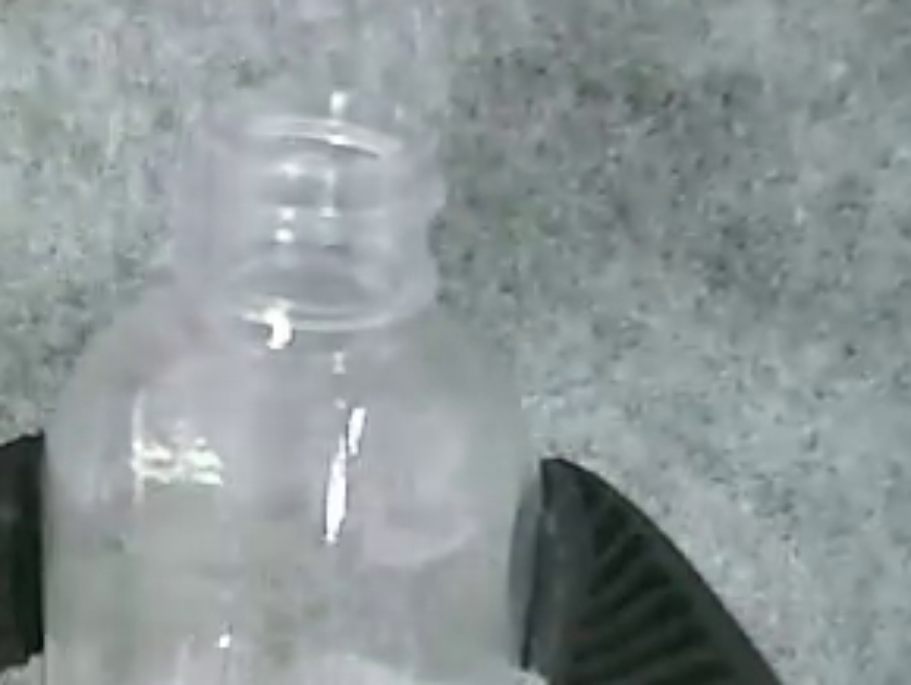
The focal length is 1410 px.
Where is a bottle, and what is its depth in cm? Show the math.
Location: (290, 457)
Edges: (49, 555), (510, 562)
Size in pixels = √((510 - 49)² + (562 - 555)²) = 461 px
Physical size ≈ 4.3 cm
Depth = focal length · physical size / size in pixels = 1410 · 4.3 / 461 = 13.2 cm
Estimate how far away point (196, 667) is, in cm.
13.6
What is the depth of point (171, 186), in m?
0.177
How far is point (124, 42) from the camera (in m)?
0.175
